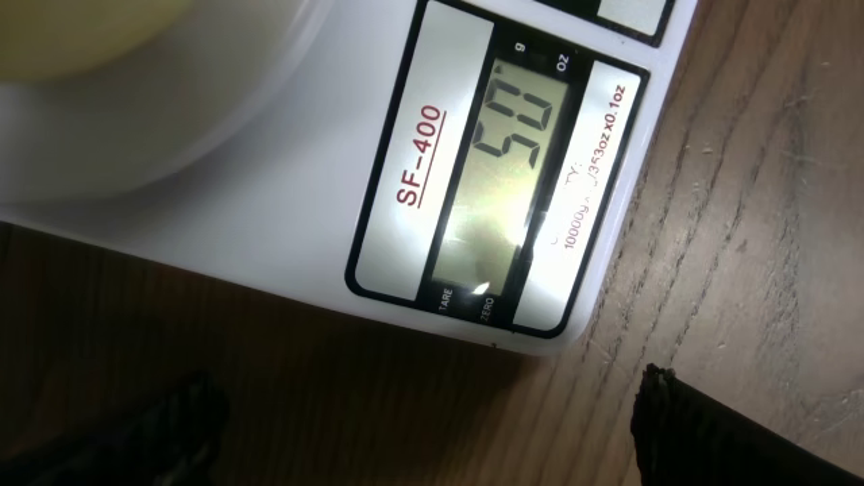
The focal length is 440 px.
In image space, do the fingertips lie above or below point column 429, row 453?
above

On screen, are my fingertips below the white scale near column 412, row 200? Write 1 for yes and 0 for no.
1

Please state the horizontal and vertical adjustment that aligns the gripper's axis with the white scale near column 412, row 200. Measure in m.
left: 0.004 m and up: 0.037 m

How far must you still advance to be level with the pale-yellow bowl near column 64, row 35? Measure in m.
0.011 m

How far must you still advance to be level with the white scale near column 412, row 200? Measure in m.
0.023 m

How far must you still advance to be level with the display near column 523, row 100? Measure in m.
0.033 m

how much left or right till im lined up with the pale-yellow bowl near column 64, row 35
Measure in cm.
left: 6.2 cm

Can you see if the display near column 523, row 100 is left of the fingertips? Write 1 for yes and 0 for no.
0

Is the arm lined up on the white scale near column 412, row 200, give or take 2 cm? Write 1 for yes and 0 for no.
0

